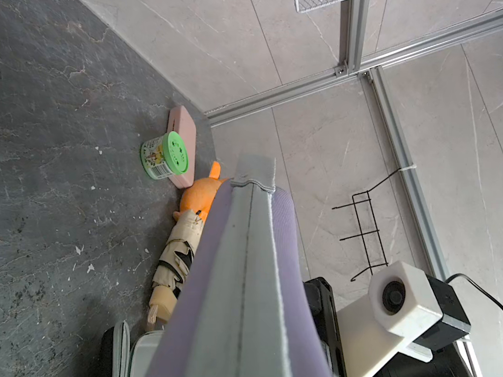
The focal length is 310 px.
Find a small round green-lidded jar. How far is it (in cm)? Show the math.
Position in the image: (164, 159)
Opposite edges: (157, 137), (170, 175)
Span in the image = √((170 - 157)² + (175 - 137)²) = 40 px
True span ≈ 6.0 cm
Depth = focal length × true span / span in the image = 310 × 6.0 / 40 = 46.5 cm
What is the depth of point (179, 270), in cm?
44.5
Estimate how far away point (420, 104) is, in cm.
78.8
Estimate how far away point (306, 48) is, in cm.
72.3
